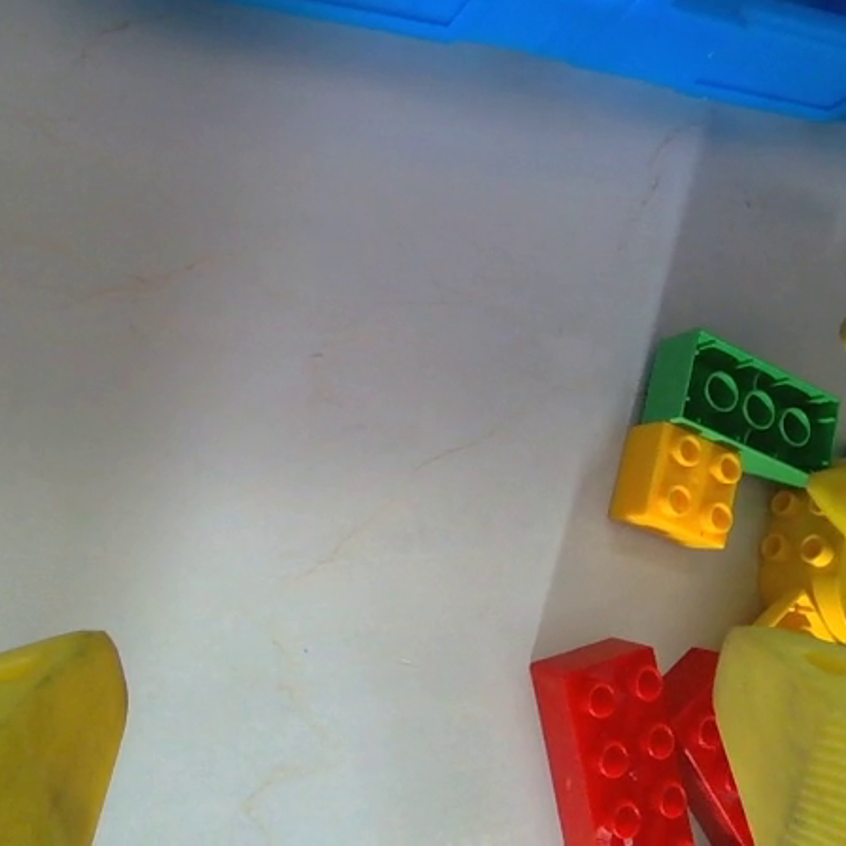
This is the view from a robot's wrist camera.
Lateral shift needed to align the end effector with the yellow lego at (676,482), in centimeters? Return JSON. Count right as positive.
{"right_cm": 8.0}
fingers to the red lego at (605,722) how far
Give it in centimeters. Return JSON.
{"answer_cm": 13.7}
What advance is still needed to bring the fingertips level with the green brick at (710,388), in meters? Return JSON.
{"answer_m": 0.149}
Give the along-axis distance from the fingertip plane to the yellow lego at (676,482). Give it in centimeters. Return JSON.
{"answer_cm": 12.4}
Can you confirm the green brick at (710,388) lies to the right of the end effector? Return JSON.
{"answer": true}
